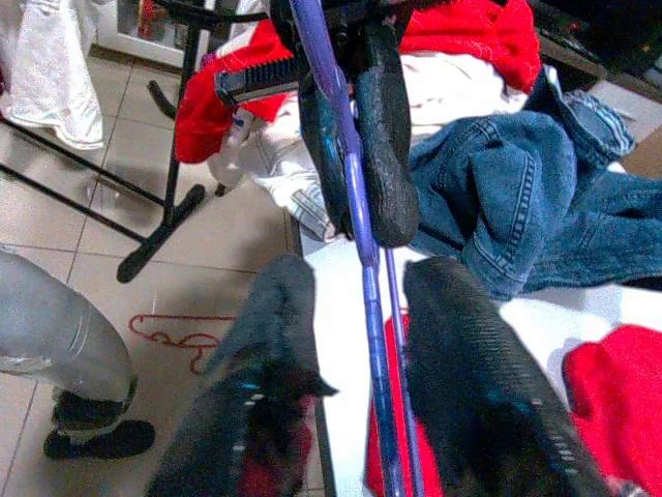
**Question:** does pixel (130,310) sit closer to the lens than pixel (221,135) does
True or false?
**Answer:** False

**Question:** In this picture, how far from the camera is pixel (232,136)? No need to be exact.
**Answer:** Approx. 22 inches

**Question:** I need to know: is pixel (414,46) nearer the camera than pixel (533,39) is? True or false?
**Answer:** True

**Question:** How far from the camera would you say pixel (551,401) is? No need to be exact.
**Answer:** Approx. 2 inches

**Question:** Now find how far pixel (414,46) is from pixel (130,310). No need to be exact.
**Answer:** Approx. 33 inches

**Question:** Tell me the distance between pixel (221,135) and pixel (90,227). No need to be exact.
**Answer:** Approx. 27 inches

